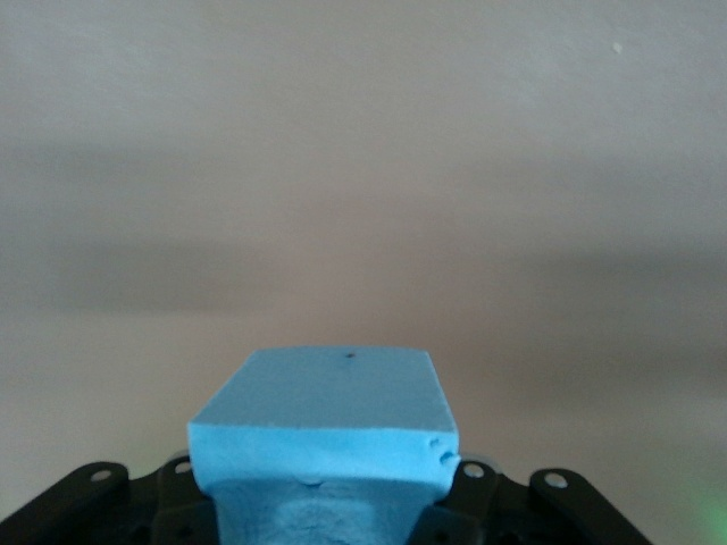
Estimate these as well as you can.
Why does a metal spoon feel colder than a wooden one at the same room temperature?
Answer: Metal conducts heat away from your hand faster than wood does.
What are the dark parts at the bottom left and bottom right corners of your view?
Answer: Black gripper fingers
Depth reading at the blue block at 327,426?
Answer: 3.9 in
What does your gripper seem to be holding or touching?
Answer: A blue block
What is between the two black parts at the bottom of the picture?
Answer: A light blue foam-like block
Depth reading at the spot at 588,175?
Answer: 14.8 in
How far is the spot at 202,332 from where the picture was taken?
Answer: 16.8 in
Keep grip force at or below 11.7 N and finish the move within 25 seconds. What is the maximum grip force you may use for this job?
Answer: 11.7 N
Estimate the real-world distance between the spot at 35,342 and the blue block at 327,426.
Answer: 18.1 in
